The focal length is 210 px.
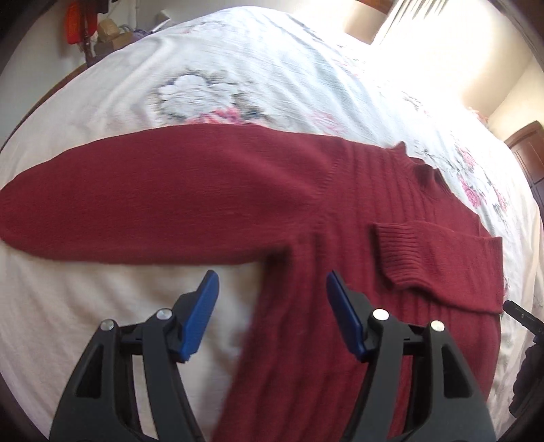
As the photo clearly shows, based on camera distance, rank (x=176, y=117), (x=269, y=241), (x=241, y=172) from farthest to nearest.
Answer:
(x=176, y=117), (x=241, y=172), (x=269, y=241)

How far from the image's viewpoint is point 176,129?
195 mm

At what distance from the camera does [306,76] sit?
390 mm

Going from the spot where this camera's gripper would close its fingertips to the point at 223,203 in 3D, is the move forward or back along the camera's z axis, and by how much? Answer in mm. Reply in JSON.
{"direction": "forward", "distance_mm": 35}

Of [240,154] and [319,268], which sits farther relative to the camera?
[240,154]

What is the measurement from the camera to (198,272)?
0.479 feet

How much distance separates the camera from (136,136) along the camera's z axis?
0.178 m

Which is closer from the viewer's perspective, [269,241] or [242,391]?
[242,391]

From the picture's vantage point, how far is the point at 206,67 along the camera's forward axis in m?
0.314

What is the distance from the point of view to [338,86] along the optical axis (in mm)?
397

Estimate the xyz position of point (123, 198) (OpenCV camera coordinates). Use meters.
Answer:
(-0.130, -0.023, 0.147)

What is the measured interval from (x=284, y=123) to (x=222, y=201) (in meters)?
0.172

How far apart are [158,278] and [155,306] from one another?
2.2 cm

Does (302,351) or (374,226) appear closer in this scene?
(302,351)

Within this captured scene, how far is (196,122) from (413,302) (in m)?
0.313

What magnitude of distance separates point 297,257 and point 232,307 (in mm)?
62

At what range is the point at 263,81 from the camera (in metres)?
0.331

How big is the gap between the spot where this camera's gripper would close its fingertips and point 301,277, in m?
0.031

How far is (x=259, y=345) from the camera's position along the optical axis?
0.122m

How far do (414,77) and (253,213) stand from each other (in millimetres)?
1165

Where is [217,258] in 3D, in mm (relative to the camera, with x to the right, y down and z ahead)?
(-42, 26, 151)

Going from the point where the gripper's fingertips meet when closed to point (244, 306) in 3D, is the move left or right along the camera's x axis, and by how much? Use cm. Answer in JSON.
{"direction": "left", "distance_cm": 2.1}

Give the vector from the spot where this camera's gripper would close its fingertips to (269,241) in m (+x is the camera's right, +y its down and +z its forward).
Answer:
(-0.003, -0.022, 0.028)

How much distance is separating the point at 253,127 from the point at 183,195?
127 millimetres

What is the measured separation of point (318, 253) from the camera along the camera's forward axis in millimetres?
166

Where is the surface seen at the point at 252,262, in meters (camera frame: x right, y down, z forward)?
(-0.016, 0.030, 0.160)

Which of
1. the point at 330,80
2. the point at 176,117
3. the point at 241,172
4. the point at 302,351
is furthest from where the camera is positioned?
the point at 330,80
